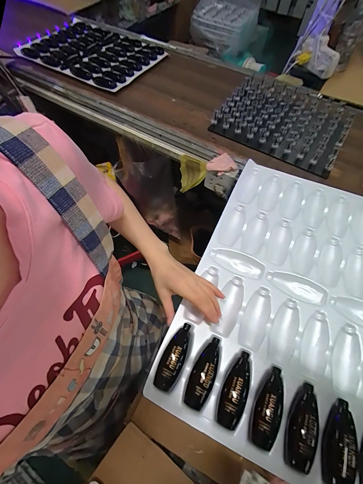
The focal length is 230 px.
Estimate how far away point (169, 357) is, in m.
0.357
